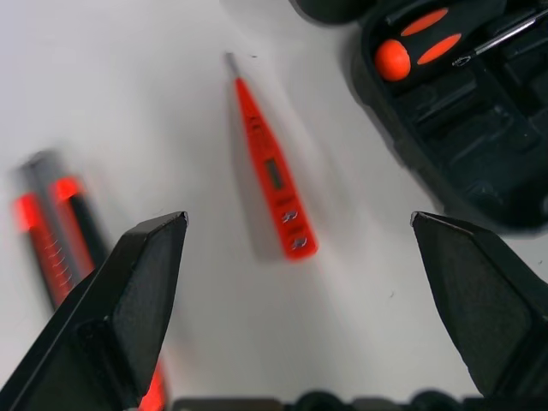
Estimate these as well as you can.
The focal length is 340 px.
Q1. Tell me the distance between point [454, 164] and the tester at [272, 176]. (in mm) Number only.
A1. 90

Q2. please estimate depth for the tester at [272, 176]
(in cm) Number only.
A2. 17.3

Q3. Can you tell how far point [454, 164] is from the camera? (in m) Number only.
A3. 0.167

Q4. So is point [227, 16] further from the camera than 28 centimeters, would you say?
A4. No

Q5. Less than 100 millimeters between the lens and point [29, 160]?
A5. No

